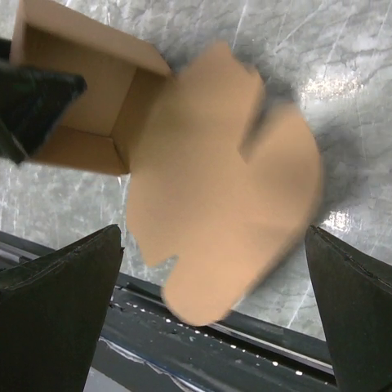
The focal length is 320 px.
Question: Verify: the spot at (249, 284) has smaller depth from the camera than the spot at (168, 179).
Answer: yes

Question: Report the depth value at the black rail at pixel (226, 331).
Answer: 29.5 centimeters

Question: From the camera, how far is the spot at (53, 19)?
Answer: 21.5 centimeters

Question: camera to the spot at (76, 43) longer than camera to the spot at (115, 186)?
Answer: no

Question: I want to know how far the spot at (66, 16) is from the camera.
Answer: 23.0 centimeters

